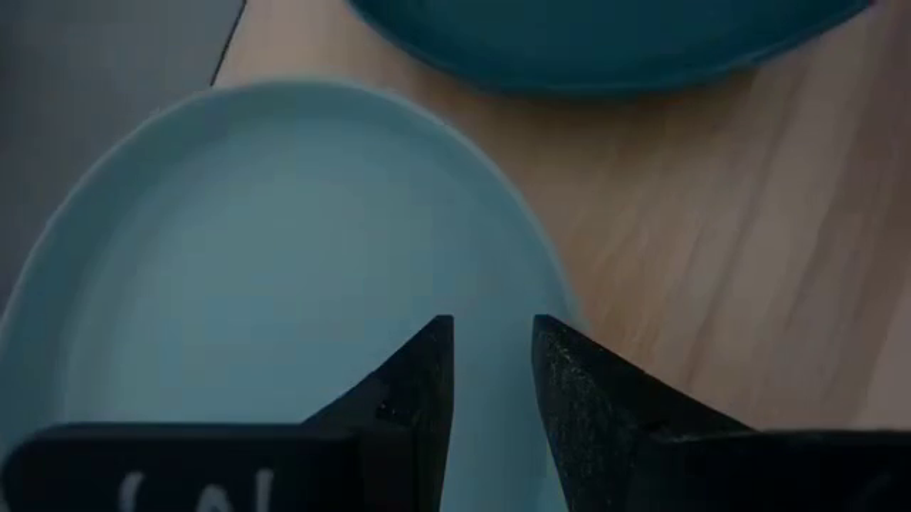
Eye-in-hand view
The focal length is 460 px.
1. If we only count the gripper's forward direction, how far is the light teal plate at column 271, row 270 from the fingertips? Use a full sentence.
Depth-wise, along the approach, the light teal plate at column 271, row 270 lies in front of the fingers by 2.5 inches.
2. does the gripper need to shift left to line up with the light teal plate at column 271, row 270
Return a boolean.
true
